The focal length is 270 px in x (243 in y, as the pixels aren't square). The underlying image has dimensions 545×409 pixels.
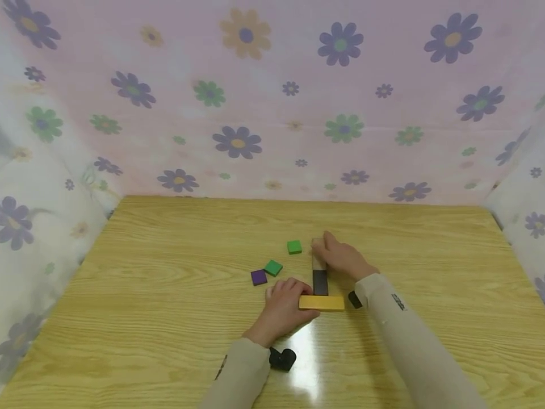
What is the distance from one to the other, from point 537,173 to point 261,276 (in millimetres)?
664

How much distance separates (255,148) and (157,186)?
0.310 meters

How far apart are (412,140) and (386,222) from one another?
250 mm

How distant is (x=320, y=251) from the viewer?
568 mm

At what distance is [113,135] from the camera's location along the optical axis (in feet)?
1.841

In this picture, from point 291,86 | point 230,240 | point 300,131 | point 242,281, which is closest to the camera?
point 291,86

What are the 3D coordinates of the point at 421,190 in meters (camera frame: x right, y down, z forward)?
(0.371, -0.039, 0.642)

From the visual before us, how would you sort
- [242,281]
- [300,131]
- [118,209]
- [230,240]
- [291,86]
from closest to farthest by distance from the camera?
1. [291,86]
2. [300,131]
3. [242,281]
4. [230,240]
5. [118,209]

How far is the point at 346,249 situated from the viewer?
0.549m

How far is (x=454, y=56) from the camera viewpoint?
0.373 m

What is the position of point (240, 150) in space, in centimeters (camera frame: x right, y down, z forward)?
(-6.8, -12.6, 57.1)

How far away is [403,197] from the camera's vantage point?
26.76 inches

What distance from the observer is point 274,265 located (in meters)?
0.592

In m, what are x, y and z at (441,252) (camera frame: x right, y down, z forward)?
(0.397, 0.126, 0.605)

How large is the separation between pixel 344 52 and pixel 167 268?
57.4 centimetres

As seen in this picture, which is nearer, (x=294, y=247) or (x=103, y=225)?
(x=294, y=247)

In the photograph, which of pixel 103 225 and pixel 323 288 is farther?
pixel 103 225

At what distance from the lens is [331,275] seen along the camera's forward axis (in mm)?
573

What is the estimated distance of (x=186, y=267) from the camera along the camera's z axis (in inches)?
23.98

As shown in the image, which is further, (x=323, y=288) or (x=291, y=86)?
(x=323, y=288)

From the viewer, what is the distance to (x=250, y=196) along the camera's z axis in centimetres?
73.0

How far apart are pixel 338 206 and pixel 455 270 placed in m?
0.313

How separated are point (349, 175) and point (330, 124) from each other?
170 millimetres
